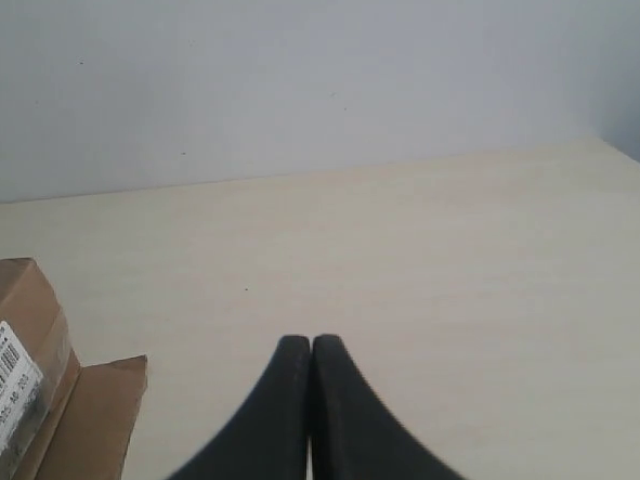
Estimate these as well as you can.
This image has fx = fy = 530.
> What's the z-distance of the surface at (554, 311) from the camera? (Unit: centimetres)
44.2 centimetres
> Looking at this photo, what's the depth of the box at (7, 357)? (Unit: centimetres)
30.7 centimetres
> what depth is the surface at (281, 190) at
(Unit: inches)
26.7 inches
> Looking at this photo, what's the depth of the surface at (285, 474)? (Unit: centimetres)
6.7 centimetres
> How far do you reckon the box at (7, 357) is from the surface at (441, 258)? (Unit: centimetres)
36.7 centimetres
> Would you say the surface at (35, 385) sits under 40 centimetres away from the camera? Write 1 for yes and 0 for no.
1
